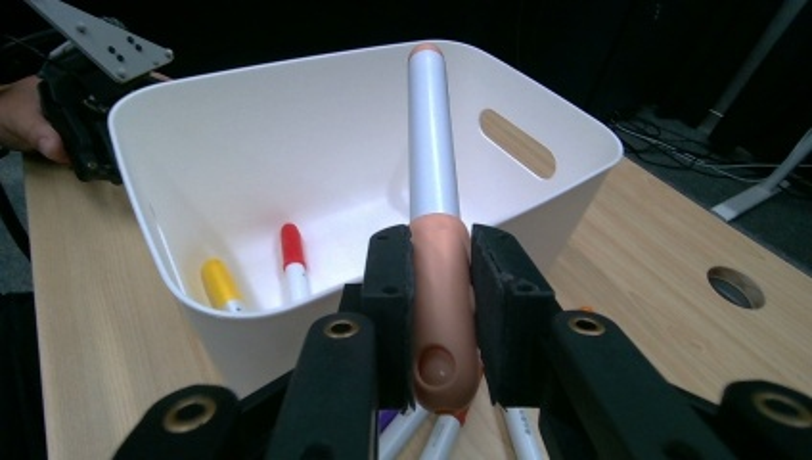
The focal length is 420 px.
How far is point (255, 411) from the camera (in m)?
0.063
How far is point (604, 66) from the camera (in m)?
1.533
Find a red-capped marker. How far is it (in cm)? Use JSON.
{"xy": [292, 252], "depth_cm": 32.0}
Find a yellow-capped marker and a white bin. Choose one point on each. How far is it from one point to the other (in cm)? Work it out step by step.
Yellow-capped marker: at (219, 284), depth ≈ 29.7 cm
White bin: at (288, 123), depth ≈ 29.7 cm
Gap in the image plane ≈ 12.5 cm
Depth gap = 29.7 - 29.7 = 0.0 cm
Straight-line distance = √(gap in the image plane² + depth gap²) = √(12.5² + 0.0²) = 12.5 cm
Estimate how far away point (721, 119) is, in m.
1.871
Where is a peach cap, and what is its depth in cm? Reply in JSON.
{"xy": [443, 286], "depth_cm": 9.4}
